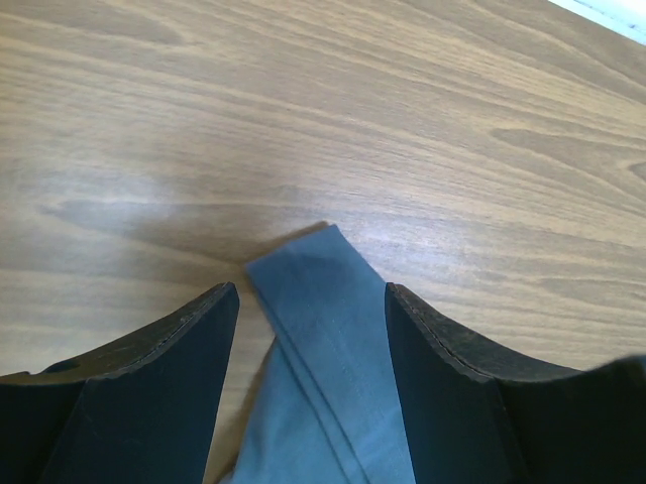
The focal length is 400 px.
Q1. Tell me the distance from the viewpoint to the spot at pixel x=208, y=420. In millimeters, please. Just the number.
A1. 118

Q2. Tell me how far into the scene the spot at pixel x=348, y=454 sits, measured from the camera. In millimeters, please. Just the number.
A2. 195

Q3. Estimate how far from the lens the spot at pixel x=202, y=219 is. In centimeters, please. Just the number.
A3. 16.1

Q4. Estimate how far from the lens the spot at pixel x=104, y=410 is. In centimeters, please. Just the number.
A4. 6.3

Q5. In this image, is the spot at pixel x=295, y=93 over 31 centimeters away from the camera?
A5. no

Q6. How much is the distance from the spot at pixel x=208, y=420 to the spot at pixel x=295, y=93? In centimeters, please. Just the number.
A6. 12.8

